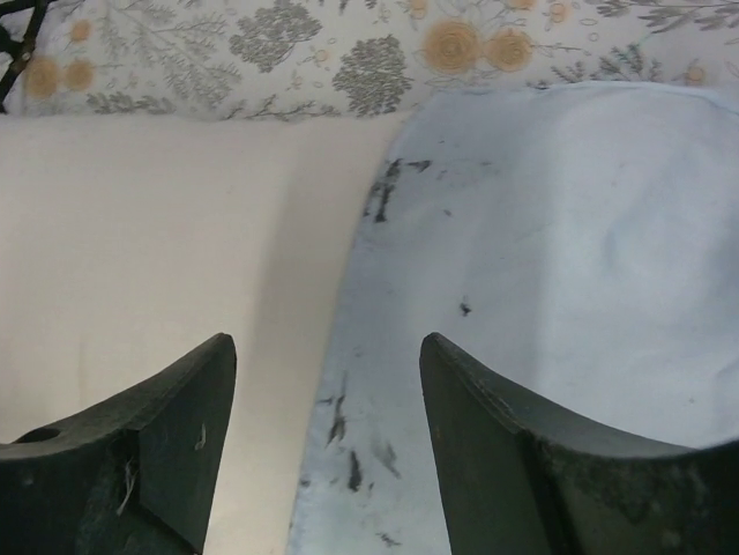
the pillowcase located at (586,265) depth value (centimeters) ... 20
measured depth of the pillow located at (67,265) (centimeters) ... 23
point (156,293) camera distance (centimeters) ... 22
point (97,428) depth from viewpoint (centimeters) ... 8
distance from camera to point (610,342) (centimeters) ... 20
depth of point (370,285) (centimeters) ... 21
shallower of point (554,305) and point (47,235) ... point (554,305)
